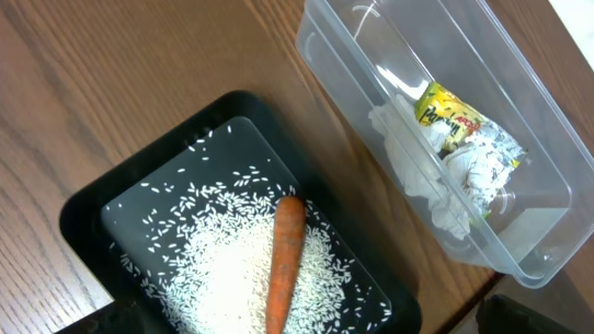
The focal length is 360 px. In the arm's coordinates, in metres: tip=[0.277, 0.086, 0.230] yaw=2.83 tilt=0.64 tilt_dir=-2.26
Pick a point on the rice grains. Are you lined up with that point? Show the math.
Rice grains: pixel (218, 288)
Spot straight below the gripper: (237, 259)
Gap right in the image: about -0.016 m
Gap up in the image: about -0.025 m
Image right, in the arm's axes = (cos(yaw), sin(yaw)) = (cos(2.83), sin(2.83)) = (-0.952, 0.307)
Image up, in the arm's axes = (-sin(yaw), cos(yaw)) = (-0.307, -0.952)
Move = gap right * image right + gap up * image up = -0.016 * (-0.952, 0.307) + (-0.025) * (-0.307, -0.952) = (0.023, 0.019) m
Goal = tip + move = (0.277, 0.086) + (0.023, 0.019) = (0.300, 0.105) m
Distance to move = sqrt(0.023^2 + 0.019^2) = 0.030 m
Lined up (within 0.02 m)? 0.030 >= 0.02, so no
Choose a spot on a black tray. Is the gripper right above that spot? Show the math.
Black tray: pixel (87, 217)
Spot straight below the gripper: (237, 259)
Gap right in the image: about -0.124 m
Gap up in the image: about 0.035 m
Image right, in the arm's axes = (cos(yaw), sin(yaw)) = (cos(2.83), sin(2.83)) = (-0.952, 0.307)
Image up, in the arm's axes = (-sin(yaw), cos(yaw)) = (-0.307, -0.952)
Move = gap right * image right + gap up * image up = -0.124 * (-0.952, 0.307) + 0.035 * (-0.307, -0.952) = (0.107, -0.071) m
Goal = tip + move = (0.277, 0.086) + (0.107, -0.071) = (0.384, 0.015) m
Distance to move = sqrt(0.107^2 + (-0.071)^2) = 0.128 m
Lined up (within 0.02 m)? 0.128 >= 0.02, so no
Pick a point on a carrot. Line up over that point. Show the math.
Carrot: pixel (282, 265)
Spot straight below the gripper: (237, 259)
Gap right in the image: about 0.036 m
Gap up in the image: about -0.004 m
Image right, in the arm's axes = (cos(yaw), sin(yaw)) = (cos(2.83), sin(2.83)) = (-0.952, 0.307)
Image up, in the arm's axes = (-sin(yaw), cos(yaw)) = (-0.307, -0.952)
Move = gap right * image right + gap up * image up = 0.036 * (-0.952, 0.307) + (-0.004) * (-0.307, -0.952) = (-0.033, 0.015) m
Goal = tip + move = (0.277, 0.086) + (-0.033, 0.015) = (0.244, 0.101) m
Distance to move = sqrt((-0.033)^2 + 0.015^2) = 0.036 m
Already lined up (within 0.02 m)? 0.036 >= 0.02, so no
